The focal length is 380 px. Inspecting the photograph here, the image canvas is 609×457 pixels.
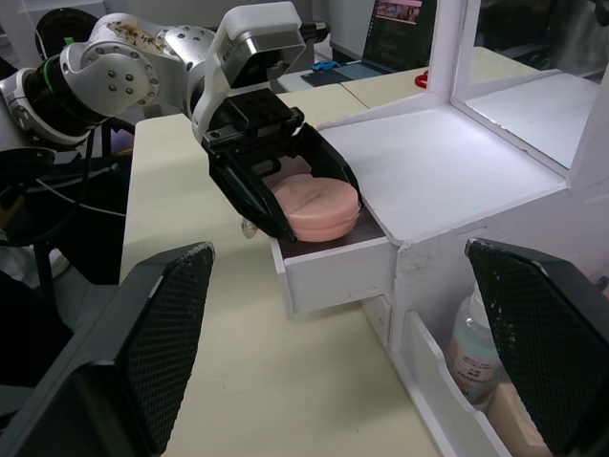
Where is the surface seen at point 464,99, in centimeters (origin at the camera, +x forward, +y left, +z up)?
(32.6, -14.0, 11.3)

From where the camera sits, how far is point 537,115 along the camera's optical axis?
0.28m

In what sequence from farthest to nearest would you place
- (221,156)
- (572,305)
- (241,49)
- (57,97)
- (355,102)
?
(355,102)
(57,97)
(221,156)
(241,49)
(572,305)

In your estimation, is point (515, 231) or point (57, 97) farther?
point (57, 97)

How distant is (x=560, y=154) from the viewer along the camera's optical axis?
0.24 metres

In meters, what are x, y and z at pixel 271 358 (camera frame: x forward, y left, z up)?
(0.297, 0.026, -0.102)

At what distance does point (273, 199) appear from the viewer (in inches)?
8.93

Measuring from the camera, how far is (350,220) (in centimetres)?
22.8

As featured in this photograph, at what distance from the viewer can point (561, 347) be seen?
67mm

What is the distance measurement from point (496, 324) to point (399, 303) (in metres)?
0.16

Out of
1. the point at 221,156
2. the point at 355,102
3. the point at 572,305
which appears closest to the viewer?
the point at 572,305

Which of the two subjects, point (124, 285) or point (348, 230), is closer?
point (124, 285)

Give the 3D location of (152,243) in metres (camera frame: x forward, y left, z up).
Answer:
(0.419, 0.170, -0.017)

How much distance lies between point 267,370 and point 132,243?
0.23 meters

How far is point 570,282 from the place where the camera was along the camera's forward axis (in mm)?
70

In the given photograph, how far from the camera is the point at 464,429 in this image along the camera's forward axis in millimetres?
202

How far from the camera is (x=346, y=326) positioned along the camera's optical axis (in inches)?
12.39

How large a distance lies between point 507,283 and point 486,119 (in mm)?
250

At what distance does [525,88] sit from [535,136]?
0.285 ft

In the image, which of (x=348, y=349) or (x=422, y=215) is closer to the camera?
(x=422, y=215)

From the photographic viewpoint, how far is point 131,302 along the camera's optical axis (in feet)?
0.21

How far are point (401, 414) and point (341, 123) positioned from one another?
0.23 metres

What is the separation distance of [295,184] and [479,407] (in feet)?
0.57
